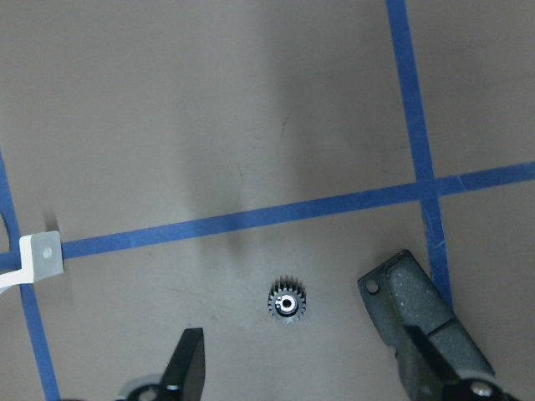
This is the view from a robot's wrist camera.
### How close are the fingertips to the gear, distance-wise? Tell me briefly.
The gear is 6.5 cm away.

